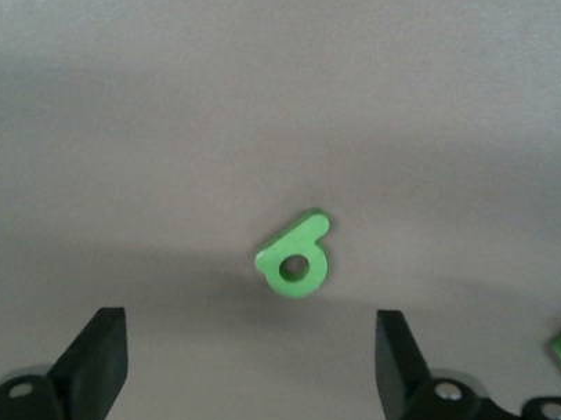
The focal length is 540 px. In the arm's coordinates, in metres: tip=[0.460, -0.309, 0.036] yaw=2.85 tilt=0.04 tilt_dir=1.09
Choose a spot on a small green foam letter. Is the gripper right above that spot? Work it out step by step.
Small green foam letter: pixel (299, 241)
Where the gripper would land: (258, 291)
Error right in the image ≈ 0.016 m
Error up in the image ≈ 0.023 m
Image right, in the arm's axes = (cos(yaw), sin(yaw)) = (cos(2.85), sin(2.85)) = (-0.958, 0.287)
Image up, in the arm's axes = (-sin(yaw), cos(yaw)) = (-0.287, -0.958)
Move = error right × image right + error up × image up = 0.016 × (-0.958, 0.287) + 0.023 × (-0.287, -0.958) = (-0.022, -0.017) m
New position = tip + move = (0.460, -0.309) + (-0.022, -0.017) = (0.438, -0.326) m
Distance to move = √((-0.022)² + (-0.017)²) = 0.028 m
Lined up (within 0.02 m)? 0.028 ≥ 0.02, so no
